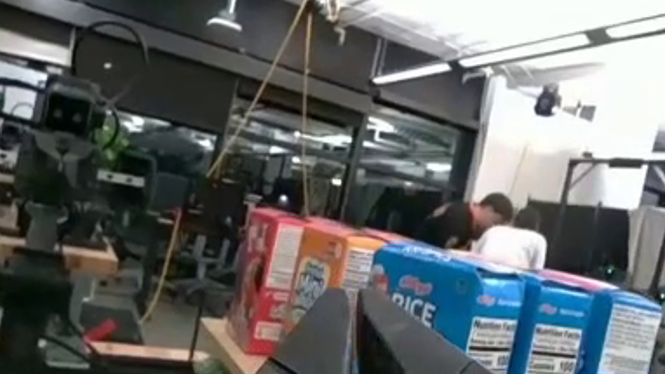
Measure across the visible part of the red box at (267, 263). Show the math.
Physical size ≈ 12.5 cm
Opposite edges: (249, 353), (278, 210)
Apparent size = √((278 − 249)² + (353 − 210)²) = 146 px
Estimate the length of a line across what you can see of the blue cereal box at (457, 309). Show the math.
Physical size ≈ 7.7 cm
Opposite edges: (377, 287), (516, 325)
Apparent size = √((516 − 377)² + (325 − 287)²) = 144 px
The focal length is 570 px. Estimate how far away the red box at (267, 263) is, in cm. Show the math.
Distance from the camera = focal length × physical size / apparent size = 570 × 12.5 / 146 = 48.8 cm
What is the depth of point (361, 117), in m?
4.453
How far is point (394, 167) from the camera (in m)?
4.546
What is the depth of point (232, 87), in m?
4.065
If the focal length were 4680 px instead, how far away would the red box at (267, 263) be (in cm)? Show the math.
Distance from the camera = focal length × physical size / apparent size = 4680 × 12.5 / 146 = 400.7 cm
